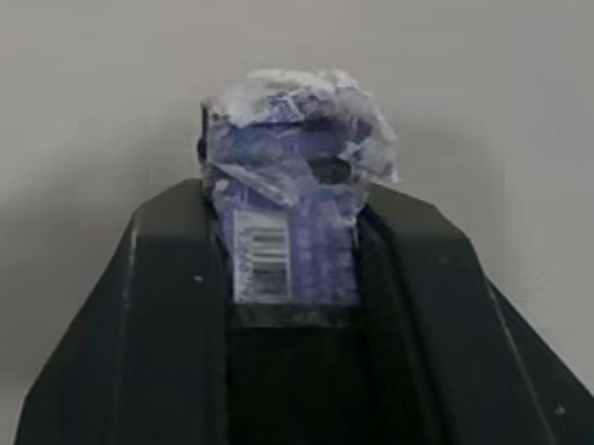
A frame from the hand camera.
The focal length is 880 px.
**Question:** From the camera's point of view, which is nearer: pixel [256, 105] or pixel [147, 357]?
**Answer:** Pixel [147, 357], I think.

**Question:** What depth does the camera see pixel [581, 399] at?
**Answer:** Approximately 6.8 cm.

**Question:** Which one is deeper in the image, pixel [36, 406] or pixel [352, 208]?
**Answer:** Pixel [352, 208], I'd say.

